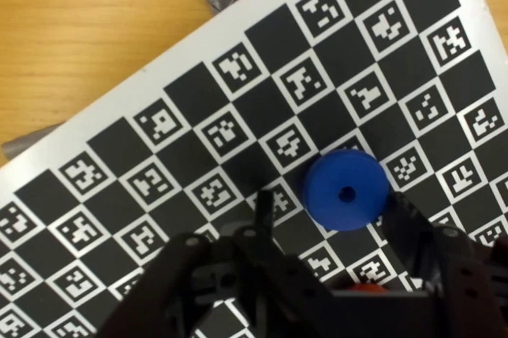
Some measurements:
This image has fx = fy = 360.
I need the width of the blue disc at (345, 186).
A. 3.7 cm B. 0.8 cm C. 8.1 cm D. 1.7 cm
A
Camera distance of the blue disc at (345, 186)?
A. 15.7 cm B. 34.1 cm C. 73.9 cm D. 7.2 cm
A
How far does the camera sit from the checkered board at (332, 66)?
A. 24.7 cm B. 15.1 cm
B
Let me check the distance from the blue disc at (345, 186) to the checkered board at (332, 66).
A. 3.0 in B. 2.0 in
B
